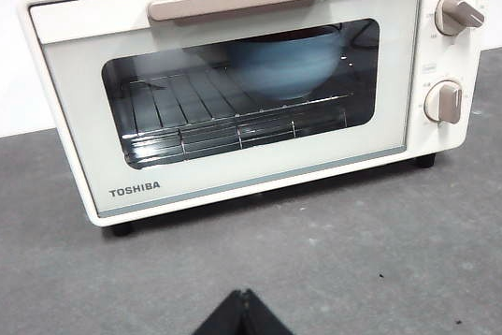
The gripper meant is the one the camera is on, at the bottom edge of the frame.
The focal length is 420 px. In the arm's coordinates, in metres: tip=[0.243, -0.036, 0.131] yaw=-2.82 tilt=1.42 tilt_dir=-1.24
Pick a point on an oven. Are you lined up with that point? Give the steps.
Oven: pixel (243, 94)
Going straight down, the gripper lands: below the image
Error right in the image ≈ 0.002 m
Error up in the image ≈ 0.261 m
Image right, in the arm's axes = (cos(yaw), sin(yaw)) = (cos(-2.82), sin(-2.82)) = (-0.949, -0.316)
Image up, in the arm's axes = (-sin(yaw), cos(yaw)) = (0.316, -0.949)
Move = error right × image right + error up × image up = 0.002 × (-0.949, -0.316) + 0.261 × (0.316, -0.949) = (0.081, -0.248) m
New position = tip + move = (0.243, -0.036) + (0.081, -0.248) = (0.324, -0.284) m
Length of the move = √(0.081² + (-0.248)²) = 0.261 m
Lined up (within 0.02 m)? 0.261 ≥ 0.02, so no
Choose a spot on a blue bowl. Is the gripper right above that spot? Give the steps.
Blue bowl: pixel (283, 61)
Going straight down, the gripper lands: below the image
Error right in the image ≈ 0.037 m
Error up in the image ≈ 0.267 m
Image right, in the arm's axes = (cos(yaw), sin(yaw)) = (cos(-2.82), sin(-2.82)) = (-0.949, -0.316)
Image up, in the arm's axes = (-sin(yaw), cos(yaw)) = (0.316, -0.949)
Move = error right × image right + error up × image up = 0.037 × (-0.949, -0.316) + 0.267 × (0.316, -0.949) = (0.049, -0.265) m
New position = tip + move = (0.243, -0.036) + (0.049, -0.265) = (0.292, -0.301) m
Length of the move = √(0.049² + (-0.265)²) = 0.269 m
Lined up (within 0.02 m)? 0.269 ≥ 0.02, so no
